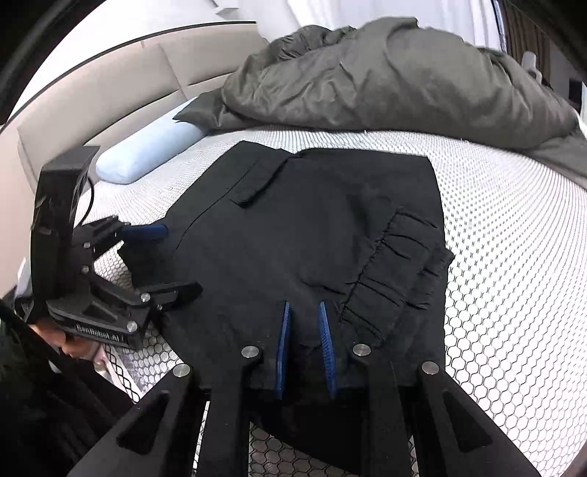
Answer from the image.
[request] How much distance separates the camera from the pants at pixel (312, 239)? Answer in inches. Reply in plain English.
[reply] That's 6.7 inches.
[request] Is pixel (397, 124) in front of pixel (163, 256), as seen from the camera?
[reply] No.
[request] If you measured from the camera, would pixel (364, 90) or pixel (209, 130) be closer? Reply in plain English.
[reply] Pixel (364, 90) is closer.
